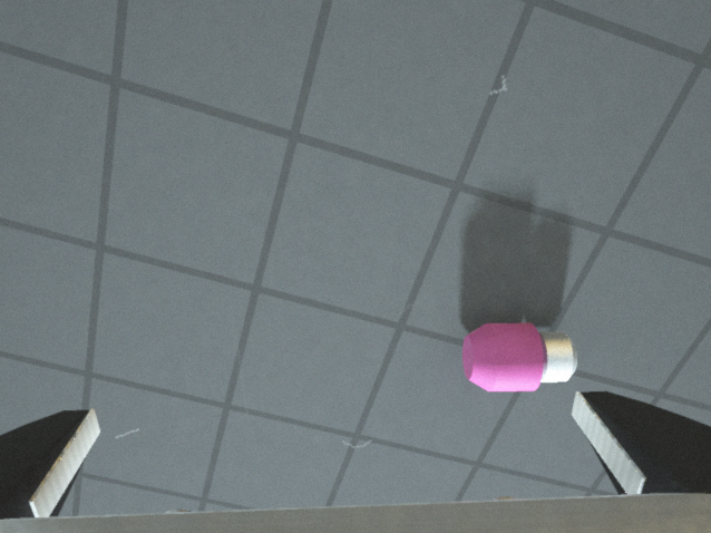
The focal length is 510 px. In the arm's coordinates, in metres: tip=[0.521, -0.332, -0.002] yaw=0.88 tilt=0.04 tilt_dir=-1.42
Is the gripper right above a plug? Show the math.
Plug: pixel (517, 357)
Spot straight below the gripper: (338, 261)
Offset right in the image ≈ 0.060 m
Offset up in the image ≈ -0.027 m
Image right, in the arm's axes = (cos(yaw), sin(yaw)) = (cos(0.88), sin(0.88)) = (0.637, 0.771)
Image up, in the arm's axes = (-sin(yaw), cos(yaw)) = (-0.771, 0.637)
Move = offset right · image right + offset up · image up = 0.060 · (0.637, 0.771) + (-0.027) · (-0.771, 0.637) = (0.059, 0.029) m
Target = tip + move = (0.521, -0.332) + (0.059, 0.029) = (0.580, -0.303) m
Distance to move = √(0.059² + 0.029²) = 0.066 m
Lined up (within 0.02 m)? 0.066 ≥ 0.02, so no
